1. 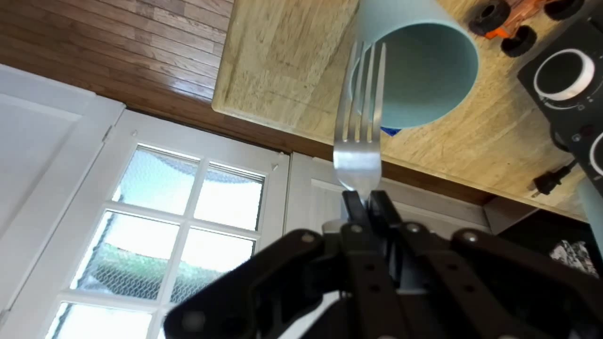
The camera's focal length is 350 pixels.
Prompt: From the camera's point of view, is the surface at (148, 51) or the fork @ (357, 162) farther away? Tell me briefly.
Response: The surface at (148, 51) is the more distant one.

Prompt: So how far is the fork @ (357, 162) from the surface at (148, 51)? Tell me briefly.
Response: 1.51m or so.

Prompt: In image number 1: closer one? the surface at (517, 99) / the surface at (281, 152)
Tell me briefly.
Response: I'd say the surface at (517, 99).

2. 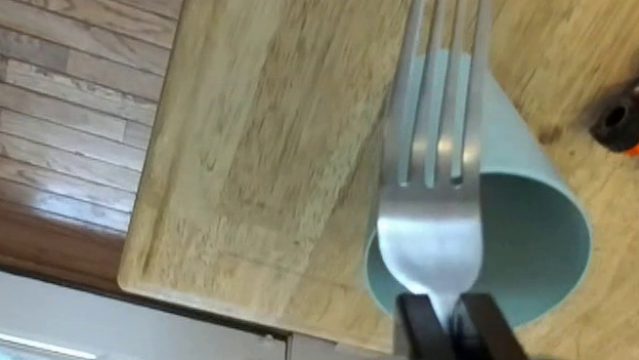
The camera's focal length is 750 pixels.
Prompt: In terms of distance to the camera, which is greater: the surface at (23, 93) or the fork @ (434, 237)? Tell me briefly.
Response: It's the surface at (23, 93).

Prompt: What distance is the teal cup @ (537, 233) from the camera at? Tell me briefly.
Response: 0.32m or so.

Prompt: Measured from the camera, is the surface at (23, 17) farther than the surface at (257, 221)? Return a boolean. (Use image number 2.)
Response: True

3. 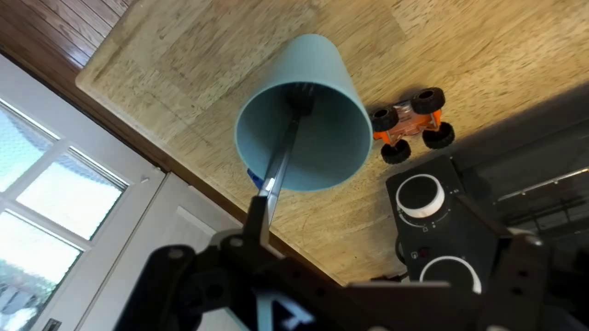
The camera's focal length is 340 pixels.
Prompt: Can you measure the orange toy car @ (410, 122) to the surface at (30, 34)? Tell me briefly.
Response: ~1.60m

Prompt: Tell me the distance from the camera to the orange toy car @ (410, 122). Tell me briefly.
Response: 0.32m from the camera.

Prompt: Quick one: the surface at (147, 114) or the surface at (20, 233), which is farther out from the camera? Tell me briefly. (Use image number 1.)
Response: The surface at (147, 114) sits farther back.

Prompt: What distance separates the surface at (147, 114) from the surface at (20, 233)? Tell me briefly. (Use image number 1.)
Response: I get 0.74m.

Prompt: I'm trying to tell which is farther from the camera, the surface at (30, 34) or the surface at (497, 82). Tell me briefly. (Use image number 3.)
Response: Farther: the surface at (30, 34)

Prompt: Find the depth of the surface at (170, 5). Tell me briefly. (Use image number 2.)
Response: Roughly 1.38m.

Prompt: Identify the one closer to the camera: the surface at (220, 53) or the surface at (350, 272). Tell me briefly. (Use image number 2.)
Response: The surface at (220, 53), I think.

